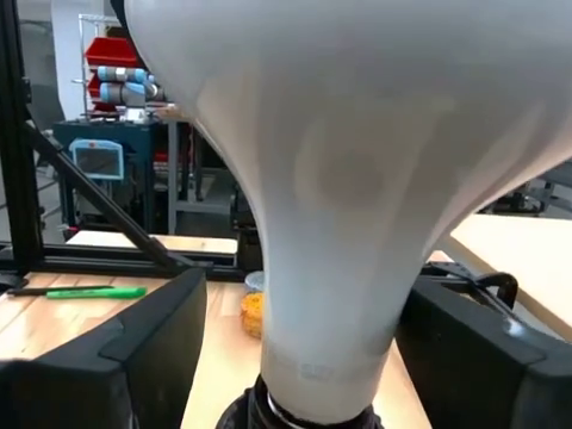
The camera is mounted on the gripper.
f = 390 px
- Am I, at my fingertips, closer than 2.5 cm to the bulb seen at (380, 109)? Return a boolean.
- False
